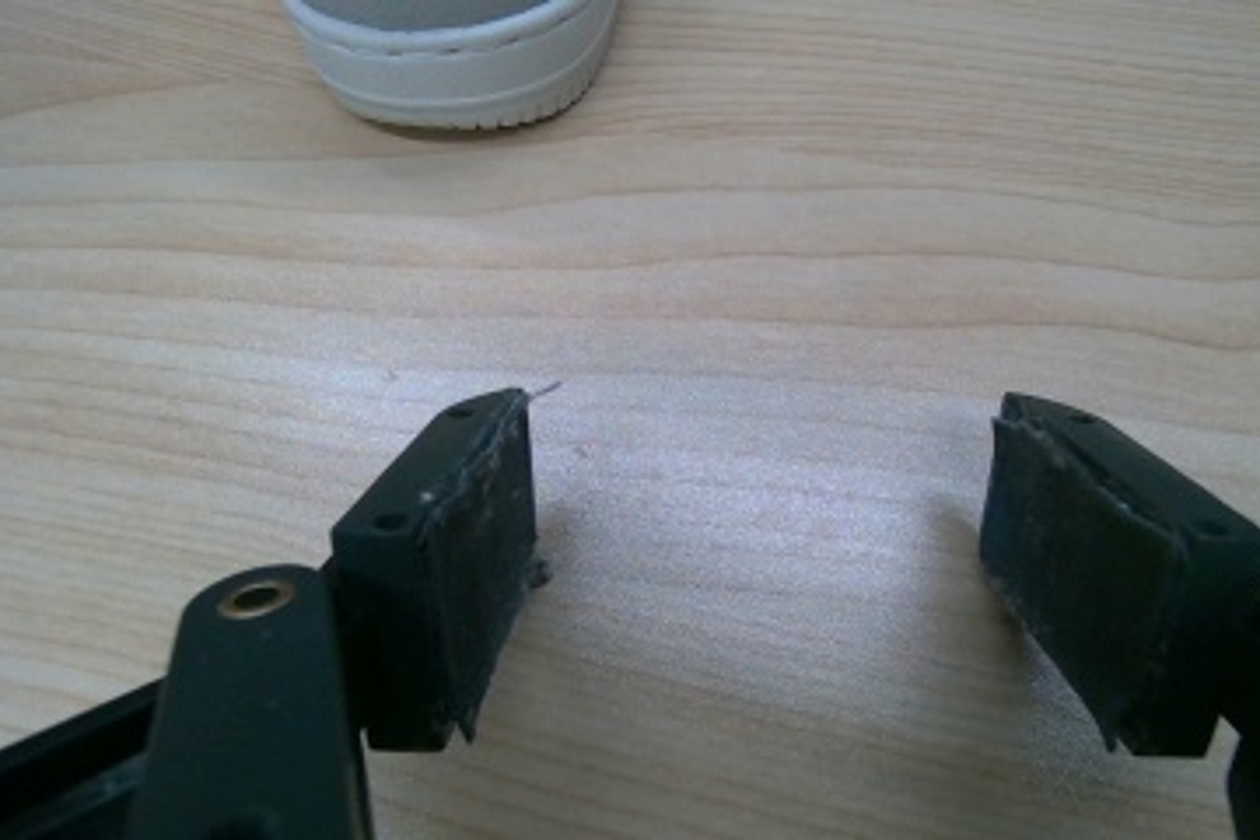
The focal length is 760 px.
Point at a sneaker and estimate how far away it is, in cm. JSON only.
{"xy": [425, 61], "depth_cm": 12.7}
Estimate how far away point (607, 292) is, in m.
0.13
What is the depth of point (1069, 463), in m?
0.08
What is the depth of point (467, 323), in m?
0.12
